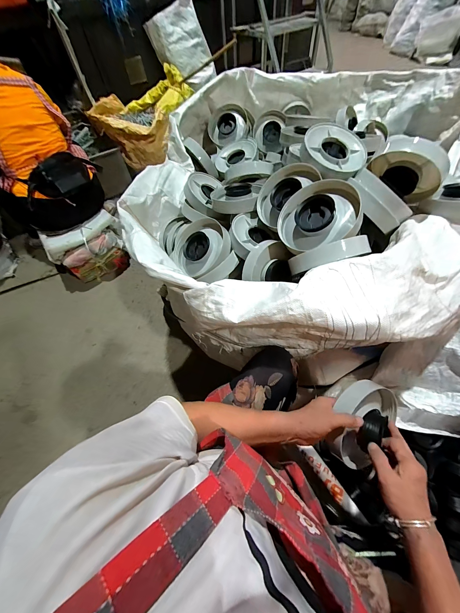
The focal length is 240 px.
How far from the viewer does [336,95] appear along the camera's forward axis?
107.8 centimetres

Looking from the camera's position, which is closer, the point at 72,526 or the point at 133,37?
the point at 72,526

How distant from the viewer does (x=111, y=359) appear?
1051 millimetres

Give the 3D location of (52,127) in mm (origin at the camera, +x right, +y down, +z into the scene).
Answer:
(-771, -776, 1025)

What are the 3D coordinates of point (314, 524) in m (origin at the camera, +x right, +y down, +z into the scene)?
(0.102, 0.261, 0.282)

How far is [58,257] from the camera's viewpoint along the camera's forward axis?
1.106m

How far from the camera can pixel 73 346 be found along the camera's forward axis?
1078mm

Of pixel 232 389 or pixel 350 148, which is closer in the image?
pixel 232 389

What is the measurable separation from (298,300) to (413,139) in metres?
0.472

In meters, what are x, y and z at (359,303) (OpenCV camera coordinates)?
(0.215, -0.006, 0.393)

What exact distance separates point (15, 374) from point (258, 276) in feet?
4.466

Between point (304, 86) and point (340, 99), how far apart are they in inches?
7.62

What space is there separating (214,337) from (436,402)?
0.568 metres

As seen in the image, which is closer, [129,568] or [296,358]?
[129,568]

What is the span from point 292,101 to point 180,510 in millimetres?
1430

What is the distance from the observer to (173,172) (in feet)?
2.519

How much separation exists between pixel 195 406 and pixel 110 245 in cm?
105.2

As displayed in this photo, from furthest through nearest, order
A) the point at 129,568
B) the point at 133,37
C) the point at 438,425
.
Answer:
the point at 133,37
the point at 438,425
the point at 129,568

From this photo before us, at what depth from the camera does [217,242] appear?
58.2 cm

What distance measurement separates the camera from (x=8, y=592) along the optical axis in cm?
11.7

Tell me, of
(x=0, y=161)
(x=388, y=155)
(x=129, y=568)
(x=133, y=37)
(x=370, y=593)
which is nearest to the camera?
(x=129, y=568)

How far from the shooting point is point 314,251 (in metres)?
0.443

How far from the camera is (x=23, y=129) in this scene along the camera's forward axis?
3.066 ft
